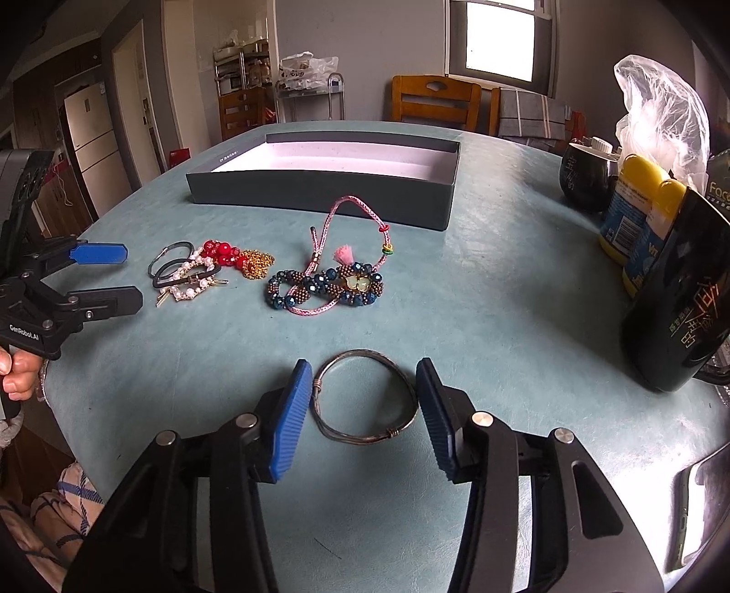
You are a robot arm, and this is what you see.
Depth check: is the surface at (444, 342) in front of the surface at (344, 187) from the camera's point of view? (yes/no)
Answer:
yes
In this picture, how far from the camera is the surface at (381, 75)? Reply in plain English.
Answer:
The surface at (381, 75) has a depth from the camera of 106.1cm.
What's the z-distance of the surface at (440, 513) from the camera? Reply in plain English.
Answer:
From the viewpoint of this photo, the surface at (440, 513) is 8.3cm away.
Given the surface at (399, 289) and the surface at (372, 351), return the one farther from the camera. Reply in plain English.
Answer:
Of the surface at (399, 289) and the surface at (372, 351), the one with the larger depth is the surface at (399, 289).
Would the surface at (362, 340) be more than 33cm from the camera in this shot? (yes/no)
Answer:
no
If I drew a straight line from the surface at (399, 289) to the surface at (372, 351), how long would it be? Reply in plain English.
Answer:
The real-world distance between the surface at (399, 289) and the surface at (372, 351) is approximately 5.0cm.
